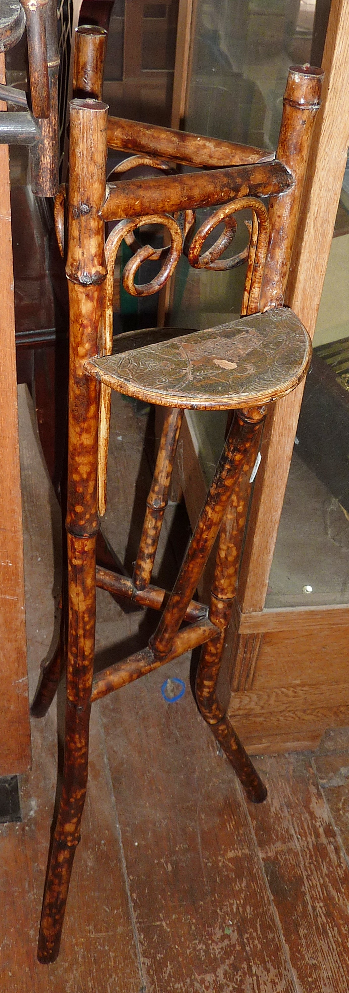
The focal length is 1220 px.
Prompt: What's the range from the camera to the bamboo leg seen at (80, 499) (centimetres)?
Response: 121.4 centimetres

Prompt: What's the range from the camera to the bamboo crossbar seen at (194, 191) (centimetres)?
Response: 108.4 centimetres

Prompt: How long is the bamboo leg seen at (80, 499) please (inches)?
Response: 32.4 inches

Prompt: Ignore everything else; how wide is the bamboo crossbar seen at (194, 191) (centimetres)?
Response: 3.1 centimetres

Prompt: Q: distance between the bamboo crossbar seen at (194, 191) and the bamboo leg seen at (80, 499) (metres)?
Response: 0.324 metres

